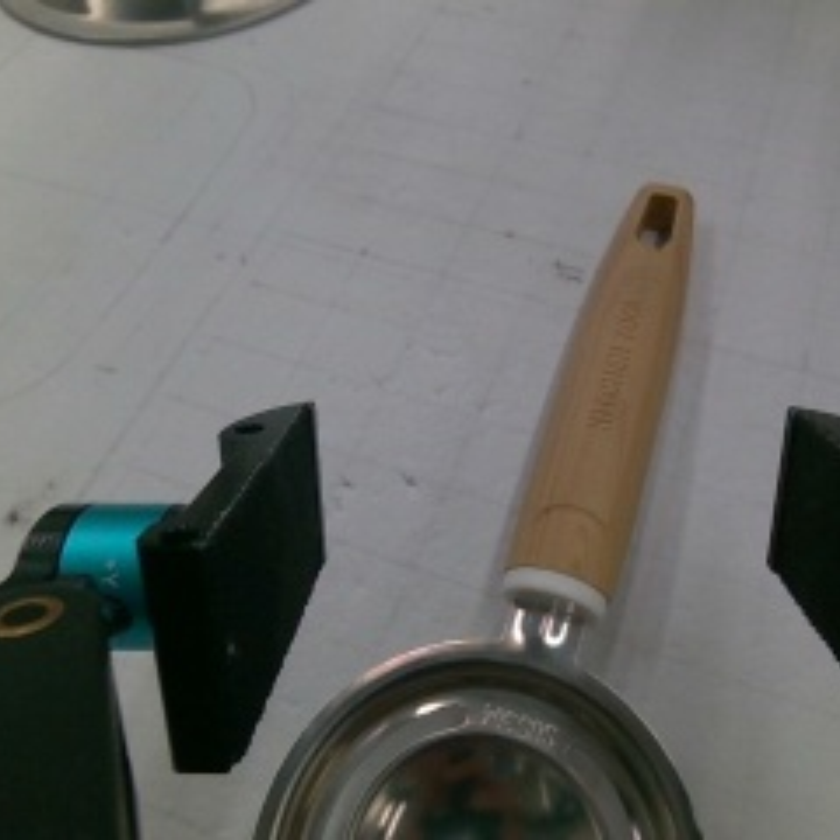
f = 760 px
Prompt: Estimate how far from the lens the wooden handle near 575,516 is. I need it in m. A rough figure will do.
Response: 0.14 m

Prompt: width of the wooden handle near 575,516? I need it in m. A rough figure will do.
Response: 0.02 m

